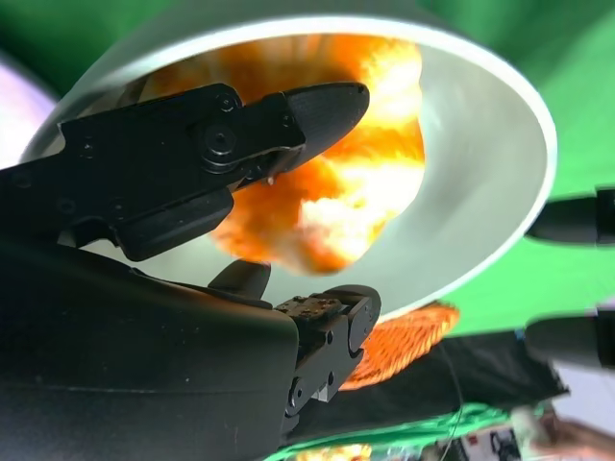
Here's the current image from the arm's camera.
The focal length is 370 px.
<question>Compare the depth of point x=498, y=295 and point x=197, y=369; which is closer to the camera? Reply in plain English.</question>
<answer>Of point x=498, y=295 and point x=197, y=369, the shallower in depth is point x=197, y=369.</answer>
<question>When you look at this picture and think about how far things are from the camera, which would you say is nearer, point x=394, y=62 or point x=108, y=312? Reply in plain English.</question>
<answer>From the camera's viewpoint, the closer of point x=394, y=62 and point x=108, y=312 is point x=108, y=312.</answer>
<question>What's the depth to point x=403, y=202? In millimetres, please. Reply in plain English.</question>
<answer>As far as I can tell, point x=403, y=202 is 144 mm from the camera.</answer>
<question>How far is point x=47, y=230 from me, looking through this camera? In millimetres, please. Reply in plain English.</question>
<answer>The camera sees point x=47, y=230 at a depth of 61 mm.</answer>
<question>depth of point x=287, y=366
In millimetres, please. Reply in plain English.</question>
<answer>The scene depth at point x=287, y=366 is 81 mm.</answer>
